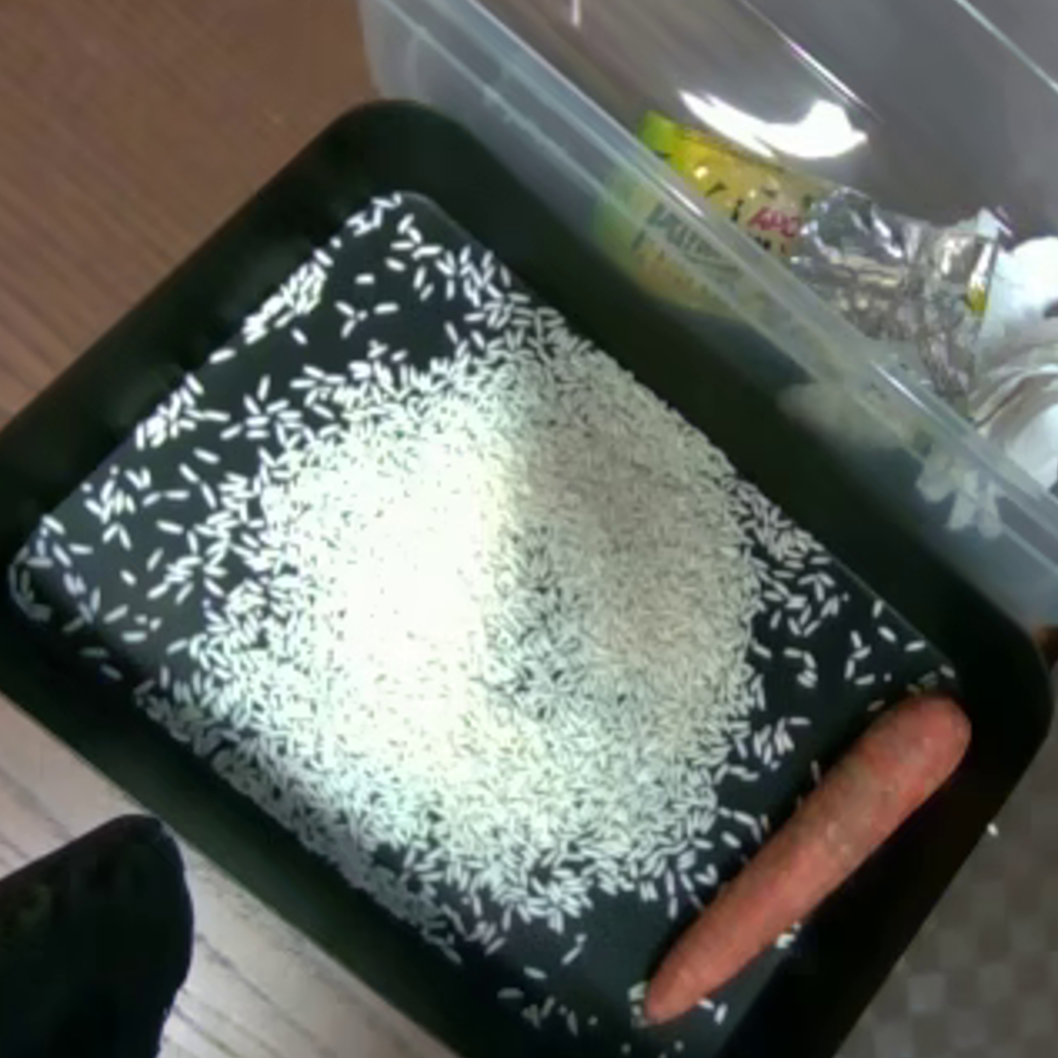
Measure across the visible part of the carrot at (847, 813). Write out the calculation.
Actual size: about 12.8 cm
Endpoints: (645, 1016), (957, 704)
Size in pixels = sqrt((957 - 645)^2 + (1016 - 704)^2) = 441 px
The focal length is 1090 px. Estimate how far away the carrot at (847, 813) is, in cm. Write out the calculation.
Distance = focal length * actual size / size in pixels = 1090 * 12.8 / 441 = 31.6 cm
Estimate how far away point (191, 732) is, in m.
0.299
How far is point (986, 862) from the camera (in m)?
0.350
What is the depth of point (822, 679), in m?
0.346
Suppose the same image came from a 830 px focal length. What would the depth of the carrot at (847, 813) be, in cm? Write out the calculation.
Distance = focal length * actual size / size in pixels = 830 * 12.8 / 441 = 24.1 cm
